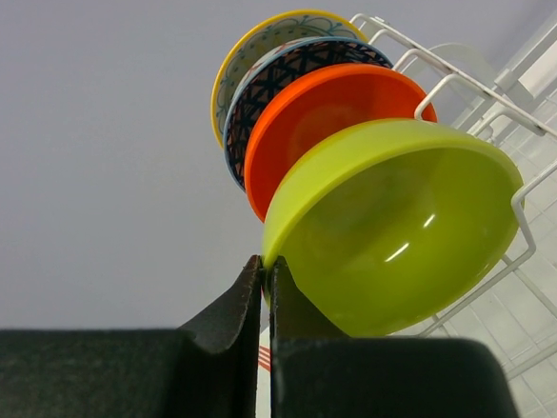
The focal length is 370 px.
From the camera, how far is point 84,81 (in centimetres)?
35.8

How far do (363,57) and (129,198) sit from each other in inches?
13.13

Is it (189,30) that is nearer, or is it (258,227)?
(189,30)

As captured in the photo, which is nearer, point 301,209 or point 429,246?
point 301,209

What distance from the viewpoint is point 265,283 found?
13.6 centimetres

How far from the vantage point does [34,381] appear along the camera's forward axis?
3.2 cm

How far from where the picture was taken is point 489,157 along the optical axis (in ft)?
0.45

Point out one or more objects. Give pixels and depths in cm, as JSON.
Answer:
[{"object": "lime green bowl", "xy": [396, 236], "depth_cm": 19.2}]

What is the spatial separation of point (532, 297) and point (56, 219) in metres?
0.52

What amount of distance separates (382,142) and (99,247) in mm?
443

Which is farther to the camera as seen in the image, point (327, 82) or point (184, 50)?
point (184, 50)

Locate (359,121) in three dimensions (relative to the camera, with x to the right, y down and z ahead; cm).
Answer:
(4.5, -4.9, 20.8)

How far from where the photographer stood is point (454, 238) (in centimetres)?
18.0

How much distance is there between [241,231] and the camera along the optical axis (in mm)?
520

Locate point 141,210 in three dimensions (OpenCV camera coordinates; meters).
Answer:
(-0.168, 0.003, 0.458)

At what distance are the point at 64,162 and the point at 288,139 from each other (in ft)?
0.99

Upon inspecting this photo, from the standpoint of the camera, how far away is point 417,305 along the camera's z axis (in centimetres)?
18.6

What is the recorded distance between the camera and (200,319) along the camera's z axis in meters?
0.09
